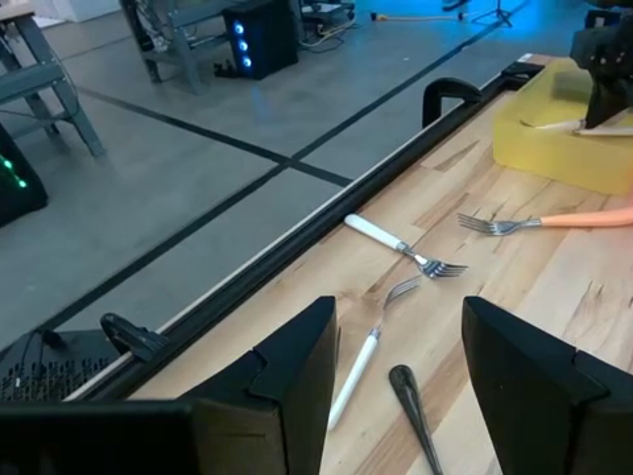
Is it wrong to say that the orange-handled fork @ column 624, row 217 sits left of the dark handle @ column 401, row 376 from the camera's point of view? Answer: Yes.
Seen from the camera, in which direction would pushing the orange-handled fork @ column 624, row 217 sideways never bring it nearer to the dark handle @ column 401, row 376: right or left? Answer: Right.
